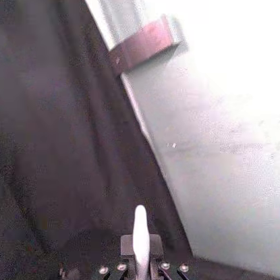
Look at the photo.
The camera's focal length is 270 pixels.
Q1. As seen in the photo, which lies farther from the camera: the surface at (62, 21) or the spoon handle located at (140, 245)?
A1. the surface at (62, 21)

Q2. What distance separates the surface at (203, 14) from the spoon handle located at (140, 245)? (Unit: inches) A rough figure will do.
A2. 27 inches

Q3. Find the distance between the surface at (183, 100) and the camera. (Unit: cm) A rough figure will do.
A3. 84 centimeters

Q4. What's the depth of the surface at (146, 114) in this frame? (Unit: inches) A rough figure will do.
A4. 38 inches

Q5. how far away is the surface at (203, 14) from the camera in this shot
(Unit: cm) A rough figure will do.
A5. 70 centimeters

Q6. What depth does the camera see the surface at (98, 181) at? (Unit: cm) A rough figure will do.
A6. 96 centimeters

